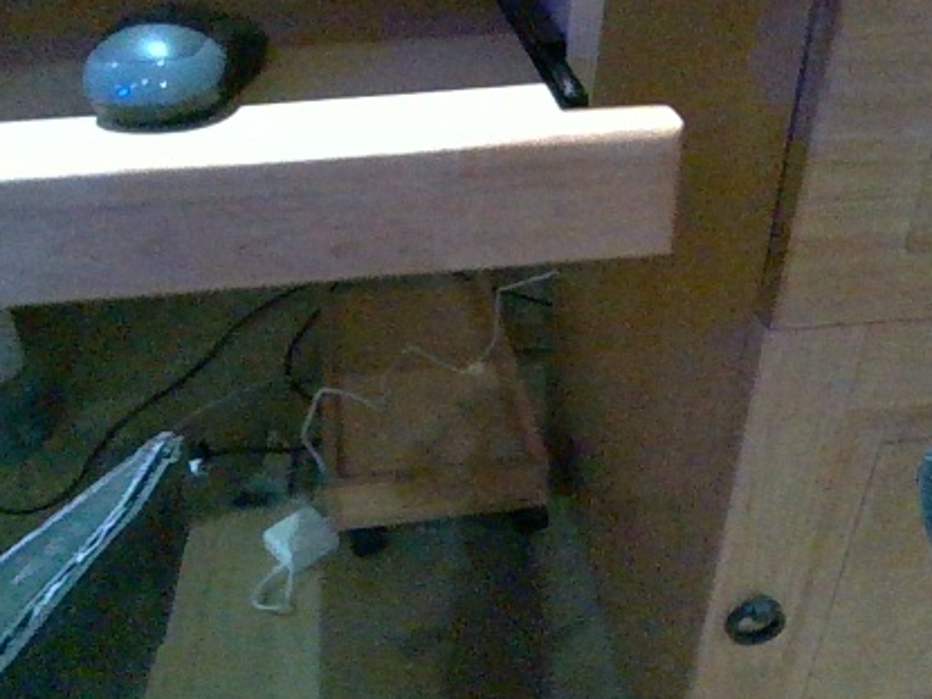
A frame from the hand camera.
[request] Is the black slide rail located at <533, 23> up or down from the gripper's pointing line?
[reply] Down.
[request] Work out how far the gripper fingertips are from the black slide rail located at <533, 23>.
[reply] ~11.9 in.
